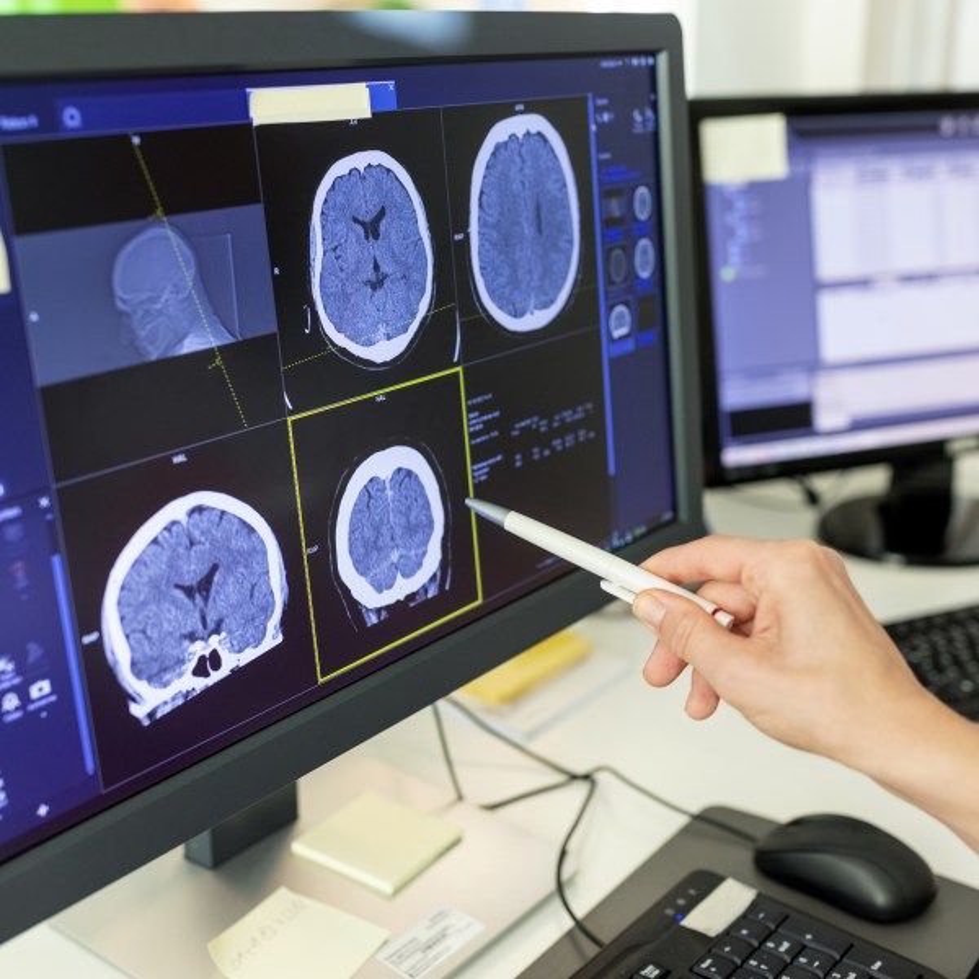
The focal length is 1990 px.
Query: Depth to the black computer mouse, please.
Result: Maybe 997mm.
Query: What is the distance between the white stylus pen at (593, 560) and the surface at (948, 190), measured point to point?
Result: approx 601mm
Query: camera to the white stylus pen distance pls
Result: Maybe 971mm.
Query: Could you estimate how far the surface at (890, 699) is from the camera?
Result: It's about 887mm away.
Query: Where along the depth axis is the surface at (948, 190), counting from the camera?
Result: 1438mm, roughly.
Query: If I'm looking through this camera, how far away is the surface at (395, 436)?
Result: Depth: 954mm.
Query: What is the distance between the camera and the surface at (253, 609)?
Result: Around 897mm.
